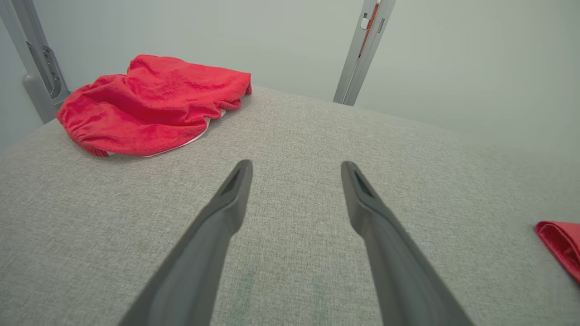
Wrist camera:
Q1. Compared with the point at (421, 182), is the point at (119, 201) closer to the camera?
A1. Yep.

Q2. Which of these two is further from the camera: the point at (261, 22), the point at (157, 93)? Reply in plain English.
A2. The point at (261, 22) is the more distant one.

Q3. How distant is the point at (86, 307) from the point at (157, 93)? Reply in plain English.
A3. Best guess: 20.7 centimeters.

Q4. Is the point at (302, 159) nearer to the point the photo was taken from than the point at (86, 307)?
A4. Nope.

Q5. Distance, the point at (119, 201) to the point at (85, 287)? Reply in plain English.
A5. Just about 6.6 centimeters.

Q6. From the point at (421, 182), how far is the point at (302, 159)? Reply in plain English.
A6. Looks like 14.5 centimeters.

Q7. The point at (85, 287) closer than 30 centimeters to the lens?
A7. Yep.

